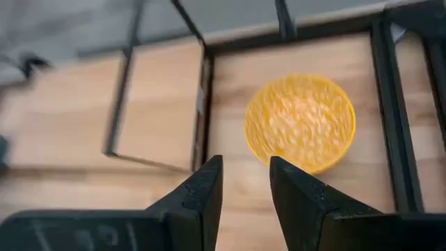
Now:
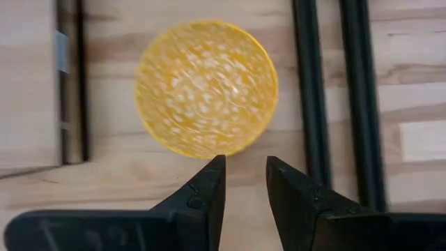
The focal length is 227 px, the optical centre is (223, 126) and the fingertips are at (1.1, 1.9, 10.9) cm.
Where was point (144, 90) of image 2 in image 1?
[251, 124]
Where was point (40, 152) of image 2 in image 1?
[174, 160]
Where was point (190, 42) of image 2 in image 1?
[284, 90]
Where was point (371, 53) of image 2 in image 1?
out of view
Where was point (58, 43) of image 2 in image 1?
[199, 94]
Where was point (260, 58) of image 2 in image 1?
[340, 100]
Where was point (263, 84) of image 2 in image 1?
[344, 121]
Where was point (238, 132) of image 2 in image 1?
[321, 160]
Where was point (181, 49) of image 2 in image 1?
[277, 96]
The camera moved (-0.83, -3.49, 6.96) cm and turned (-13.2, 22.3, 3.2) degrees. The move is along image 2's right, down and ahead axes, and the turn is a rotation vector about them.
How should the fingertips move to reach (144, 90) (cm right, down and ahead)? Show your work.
Same point in image 1: (251, 124)
Lens distortion: small
With the camera's turn undone = (251, 124) rotated by (13.2, -22.3, -3.2) degrees = (158, 70)
Parallax in y = 70 - 90 = -20 px
Pixels from centre = 70 - 126 = -56 px
Depth = (focal length * move down - pixels from centre * move ahead) / parallax = (227 * (-3.49) - (-56) * 6.96) / (-20) = (-792.23 - (-389.76)) / (-20) = -402.47 / (-20) = 20.1 cm
Right of the camera = (x - centre x) * depth / focal length = (144 - 223) * 20.1 / 227 = -7.0 cm
Down from the camera = (y - centre y) * depth / focal length = (90 - 126) * 20.1 / 227 = -3.2 cm
From the fingertips = (right, down, depth) - fingertips = (-7.0, -3.2, 20.1) - (1.1, 1.9, 10.9) = (-8.1, -5.1, 9.2) cm
Would closing now pinch that exact spot? no
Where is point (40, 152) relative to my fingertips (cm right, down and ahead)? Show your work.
Same point in image 1: (174, 160)
Lens distortion: small
With the camera's turn undone = (174, 160) rotated by (13.2, -22.3, -3.2) degrees = (69, 114)
Parallax in y = 114 - 152 = -38 px
Pixels from centre = 114 - 126 = -12 px
Depth = (focal length * move down - pixels from centre * move ahead) / parallax = (227 * (-3.49) - (-12) * 6.96) / (-38) = (-792.23 - (-83.52)) / (-38) = -708.71 / (-38) = 18.7 cm
Right of the camera ~ -15.3 cm
Down from the camera ~ 2.2 cm
From the fingertips = (right, down, depth) - fingertips = (-15.3, 2.2, 18.7) - (1.1, 1.9, 10.9) = (-16.4, 0.3, 7.8) cm
Would closing now pinch that exact spot? no
